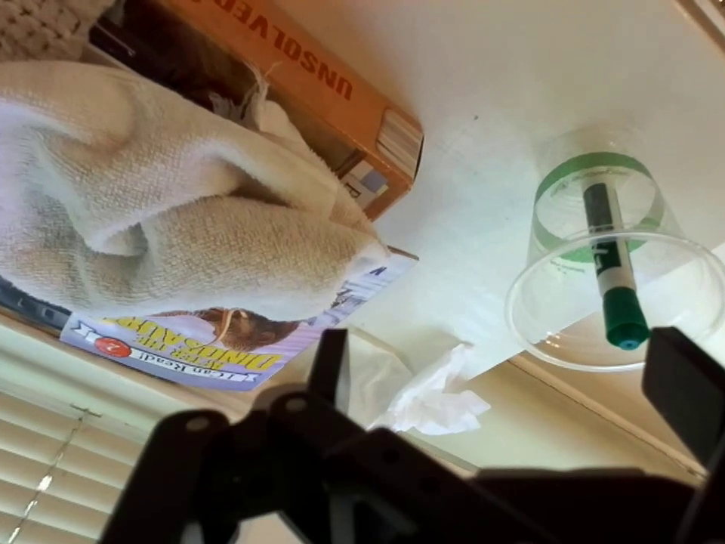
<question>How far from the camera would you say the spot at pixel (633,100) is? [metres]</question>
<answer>approximately 0.279m</answer>
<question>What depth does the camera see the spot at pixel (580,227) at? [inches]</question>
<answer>approximately 11.4in</answer>
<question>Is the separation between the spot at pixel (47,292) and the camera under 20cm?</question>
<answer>no</answer>
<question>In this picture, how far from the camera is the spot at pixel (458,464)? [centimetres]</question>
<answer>approximately 65.5cm</answer>
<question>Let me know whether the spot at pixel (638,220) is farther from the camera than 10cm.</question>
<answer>yes</answer>
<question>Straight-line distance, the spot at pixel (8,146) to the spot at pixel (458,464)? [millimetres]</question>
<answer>approximately 572mm</answer>
